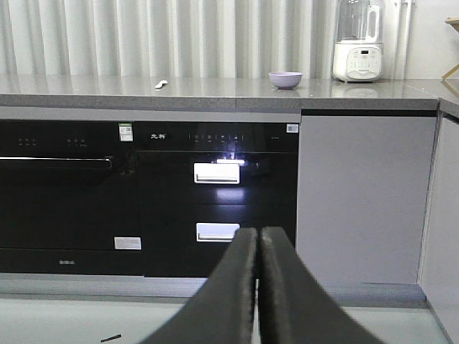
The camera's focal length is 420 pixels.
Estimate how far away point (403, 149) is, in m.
1.467
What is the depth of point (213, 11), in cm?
198.2
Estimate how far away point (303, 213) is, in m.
1.558
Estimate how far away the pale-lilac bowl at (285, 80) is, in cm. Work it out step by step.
Real size: about 11.6 cm
Opposite edges: (270, 80), (300, 80)
Apparent size = 300 - 270 = 30 px
Distance = focal length * real size / apparent size = 420 * 11.6 / 30 = 162.4 cm
